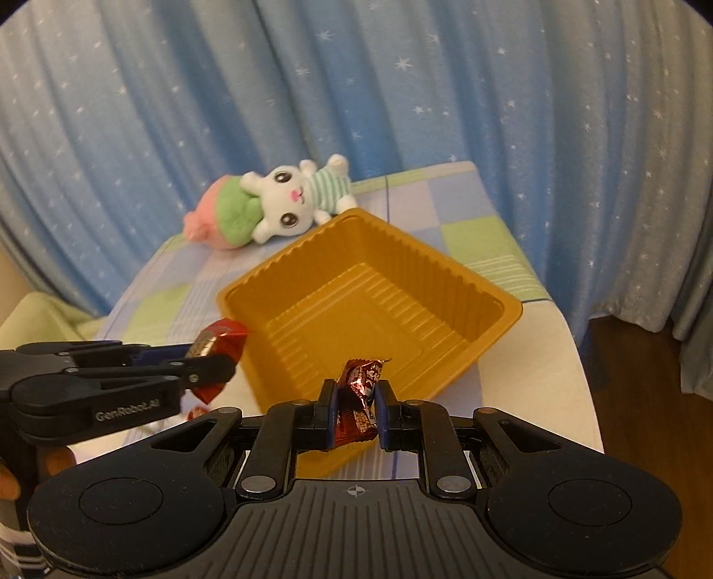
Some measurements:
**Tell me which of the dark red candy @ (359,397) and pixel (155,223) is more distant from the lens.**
pixel (155,223)

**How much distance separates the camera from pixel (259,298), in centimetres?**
40.4 centimetres

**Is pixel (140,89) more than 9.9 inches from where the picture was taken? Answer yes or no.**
yes

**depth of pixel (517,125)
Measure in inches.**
24.4 inches

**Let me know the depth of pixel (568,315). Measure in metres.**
0.910 metres

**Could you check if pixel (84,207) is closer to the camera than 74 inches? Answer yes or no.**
yes

